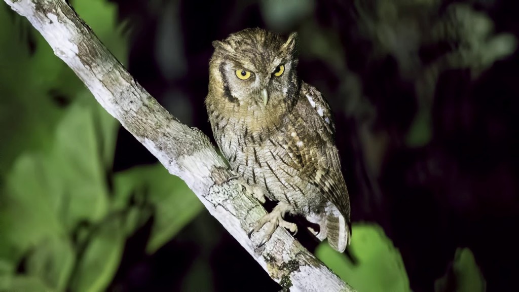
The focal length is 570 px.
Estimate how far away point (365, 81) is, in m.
0.541
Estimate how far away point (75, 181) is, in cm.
41.8
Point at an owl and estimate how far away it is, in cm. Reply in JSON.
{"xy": [278, 134], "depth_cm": 48.3}
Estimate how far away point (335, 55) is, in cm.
52.2
